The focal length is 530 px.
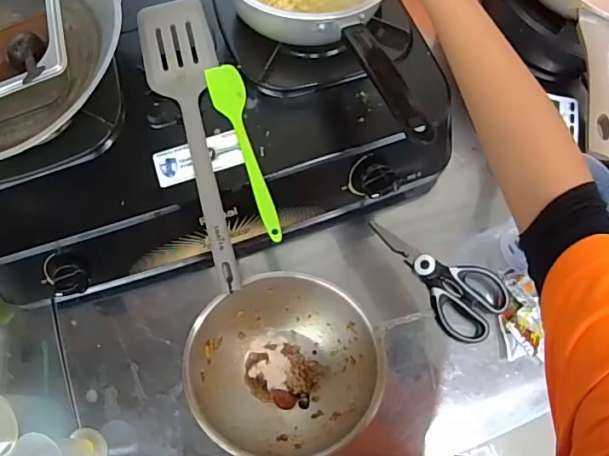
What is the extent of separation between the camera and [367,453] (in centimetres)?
56.2

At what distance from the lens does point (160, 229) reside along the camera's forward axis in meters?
0.546

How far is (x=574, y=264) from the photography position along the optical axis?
0.938 feet

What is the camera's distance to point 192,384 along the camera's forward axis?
1.658 ft

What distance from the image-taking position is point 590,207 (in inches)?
12.77

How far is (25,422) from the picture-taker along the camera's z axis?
52.9cm

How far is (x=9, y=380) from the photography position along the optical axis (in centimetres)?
56.7

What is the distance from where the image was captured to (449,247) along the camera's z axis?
0.638 m

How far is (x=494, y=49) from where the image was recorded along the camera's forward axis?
337 millimetres
